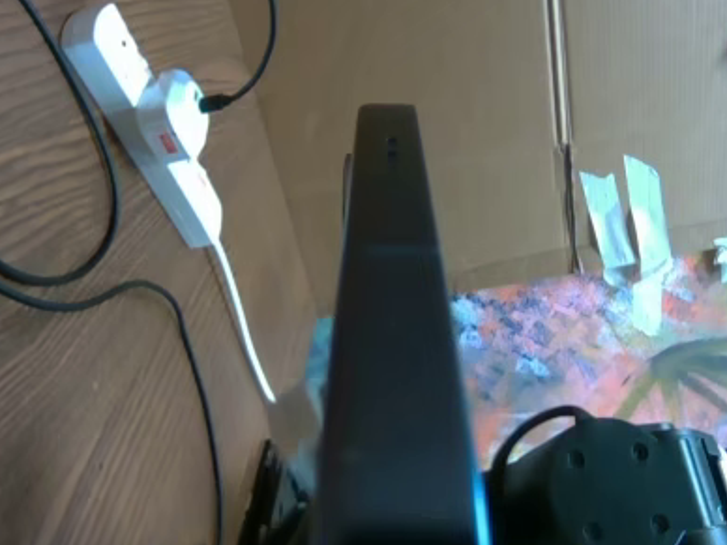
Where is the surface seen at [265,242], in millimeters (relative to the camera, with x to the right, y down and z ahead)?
(-126, -38, 798)

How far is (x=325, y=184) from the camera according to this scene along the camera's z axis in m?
0.957

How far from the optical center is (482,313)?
3.456ft

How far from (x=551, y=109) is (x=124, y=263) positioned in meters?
0.690

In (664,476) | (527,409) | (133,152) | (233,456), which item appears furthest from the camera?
(527,409)

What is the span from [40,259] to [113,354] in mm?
82

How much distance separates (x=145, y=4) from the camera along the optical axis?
22.10 inches

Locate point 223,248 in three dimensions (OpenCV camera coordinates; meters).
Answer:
(-0.144, -0.025, 0.642)

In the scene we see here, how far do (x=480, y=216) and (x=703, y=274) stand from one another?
1.329ft

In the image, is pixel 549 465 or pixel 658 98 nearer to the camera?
pixel 549 465

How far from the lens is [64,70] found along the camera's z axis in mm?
407

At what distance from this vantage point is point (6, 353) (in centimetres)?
30.5

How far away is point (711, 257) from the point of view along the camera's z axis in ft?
3.274

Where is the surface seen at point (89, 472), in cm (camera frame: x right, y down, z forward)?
(-15.6, 11.5, 34.8)

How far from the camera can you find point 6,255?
0.320 metres

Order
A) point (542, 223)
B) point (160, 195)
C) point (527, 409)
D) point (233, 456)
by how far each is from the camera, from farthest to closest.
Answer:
point (527, 409) > point (542, 223) > point (233, 456) > point (160, 195)

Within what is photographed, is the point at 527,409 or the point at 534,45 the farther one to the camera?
the point at 527,409

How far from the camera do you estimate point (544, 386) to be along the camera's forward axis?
3.676 ft

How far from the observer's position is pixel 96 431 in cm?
36.4

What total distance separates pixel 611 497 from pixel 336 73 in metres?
0.774

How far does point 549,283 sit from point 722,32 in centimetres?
44.4

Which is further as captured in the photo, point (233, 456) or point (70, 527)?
point (233, 456)

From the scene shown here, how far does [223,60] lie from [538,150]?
475mm
